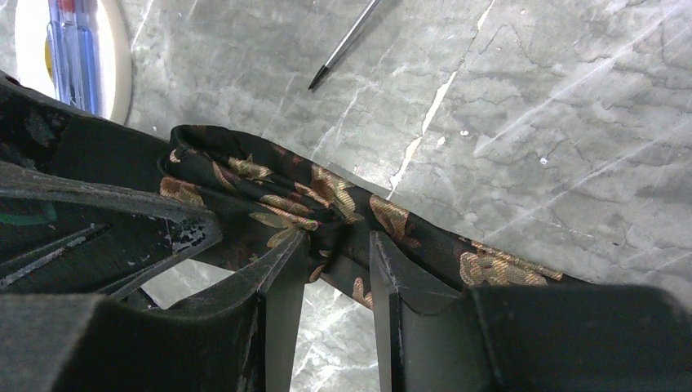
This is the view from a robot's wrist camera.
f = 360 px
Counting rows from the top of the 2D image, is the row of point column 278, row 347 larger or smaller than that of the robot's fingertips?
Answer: Larger
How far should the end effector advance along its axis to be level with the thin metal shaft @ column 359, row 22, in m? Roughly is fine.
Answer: 0.06
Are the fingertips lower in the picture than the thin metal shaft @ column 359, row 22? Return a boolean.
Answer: True
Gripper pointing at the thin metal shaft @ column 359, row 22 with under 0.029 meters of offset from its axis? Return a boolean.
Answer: False
